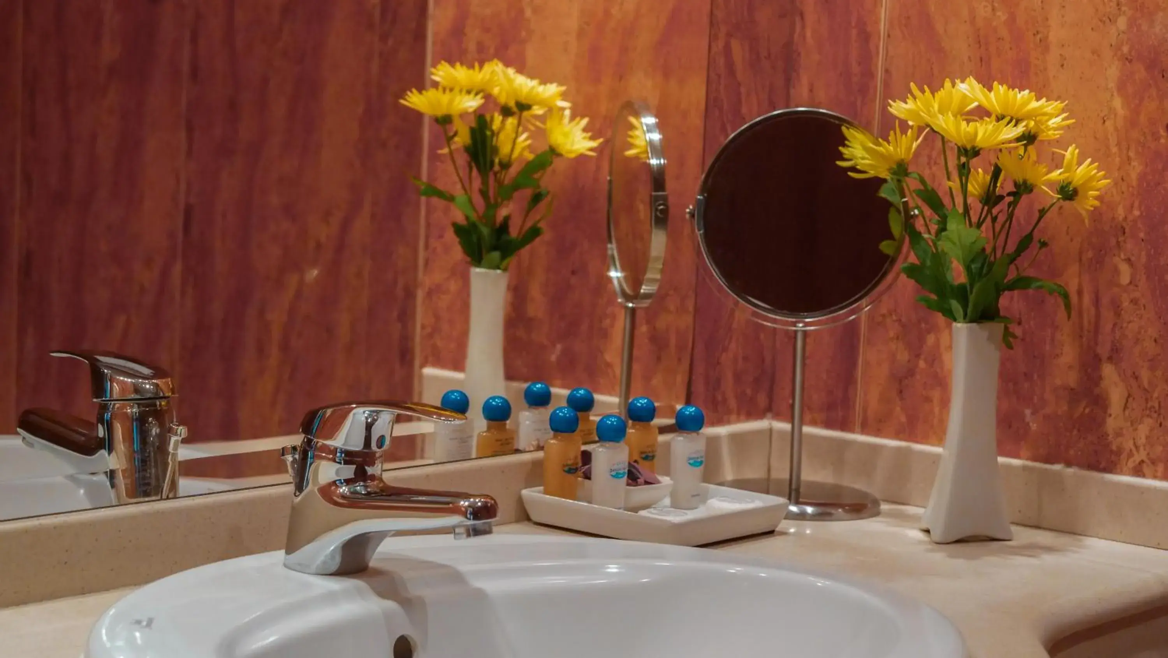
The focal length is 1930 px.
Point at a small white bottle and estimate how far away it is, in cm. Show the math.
Location: (687, 460)
Edges: (685, 509), (690, 405)
Span in the image = √((690 - 685)² + (509 - 405)²) = 104 px
Actual span ≈ 7.3 cm
Depth = focal length × actual span / span in the image = 1930 × 7.3 / 104 = 135.5 cm
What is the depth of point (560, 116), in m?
1.43
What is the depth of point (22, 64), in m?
1.08
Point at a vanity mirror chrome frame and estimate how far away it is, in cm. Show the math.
Location: (800, 490)
Edges: (765, 115), (832, 518)
Span in the image = √((832 - 765)² + (518 - 115)²) = 409 px
Actual span ≈ 31.7 cm
Depth = focal length × actual span / span in the image = 1930 × 31.7 / 409 = 149.6 cm
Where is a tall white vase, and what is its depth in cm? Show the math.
Location: (970, 444)
Edges: (965, 538), (979, 325)
Span in the image = √((979 - 965)² + (538 - 325)²) = 213 px
Actual span ≈ 15.2 cm
Depth = focal length × actual span / span in the image = 1930 × 15.2 / 213 = 137.7 cm
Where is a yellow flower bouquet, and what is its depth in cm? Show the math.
Location: (974, 192)
Edges: (960, 82), (1007, 346)
Span in the image = √((1007 - 960)² + (346 - 82)²) = 268 px
Actual span ≈ 19.2 cm
Depth = focal length × actual span / span in the image = 1930 × 19.2 / 268 = 138.3 cm
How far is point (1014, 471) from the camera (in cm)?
144.8
